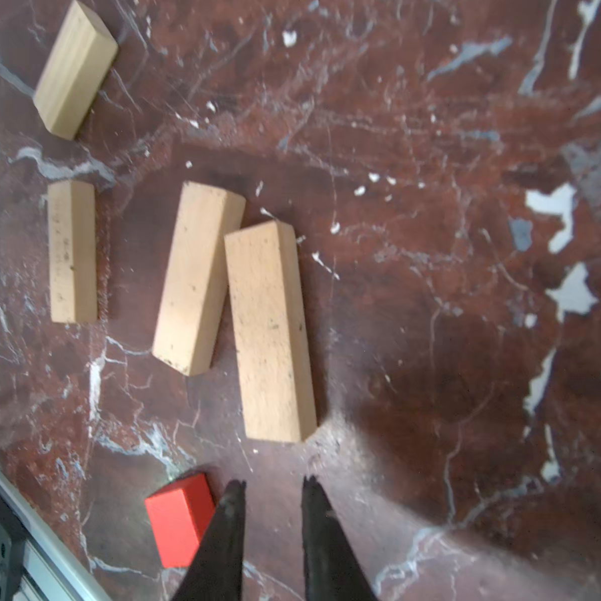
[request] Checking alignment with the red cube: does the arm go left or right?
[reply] left
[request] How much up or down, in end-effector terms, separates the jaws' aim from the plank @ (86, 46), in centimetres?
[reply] up 12.0 cm
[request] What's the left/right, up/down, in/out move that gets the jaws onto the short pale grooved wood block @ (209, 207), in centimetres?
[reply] left 2.2 cm, up 5.8 cm and forward 7.9 cm
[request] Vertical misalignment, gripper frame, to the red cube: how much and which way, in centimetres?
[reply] down 5.7 cm
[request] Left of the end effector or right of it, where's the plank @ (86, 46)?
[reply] left
